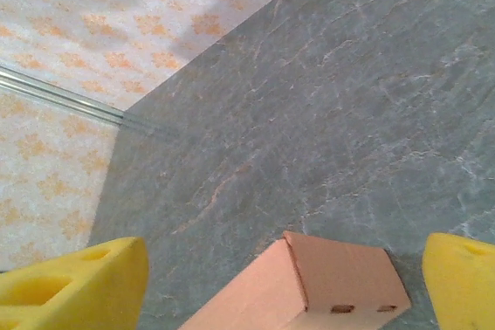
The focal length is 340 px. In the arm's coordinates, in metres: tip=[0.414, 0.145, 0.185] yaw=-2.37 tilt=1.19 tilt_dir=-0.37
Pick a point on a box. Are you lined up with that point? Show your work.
Box: pixel (309, 285)
Going straight down, the gripper lands at: (493, 291)
Gap right in the picture ~ -0.054 m
Gap up in the picture ~ 0.000 m
Picture right, in the arm's axes = (cos(yaw), sin(yaw)) = (cos(-2.37), sin(-2.37)) = (-0.717, -0.697)
Picture up, in the arm's axes = (-sin(yaw), cos(yaw)) = (0.697, -0.717)
Move = gap right * picture right + gap up * picture up = -0.054 * (-0.717, -0.697) + 0.000 * (0.697, -0.717) = (0.039, 0.038) m
New position = tip + move = (0.414, 0.145) + (0.039, 0.038) = (0.453, 0.183) m
Length of the move = sqrt(0.039**2 + 0.038**2) = 0.054 m
Lined up (within 0.02 m)? 0.054 >= 0.02, so no
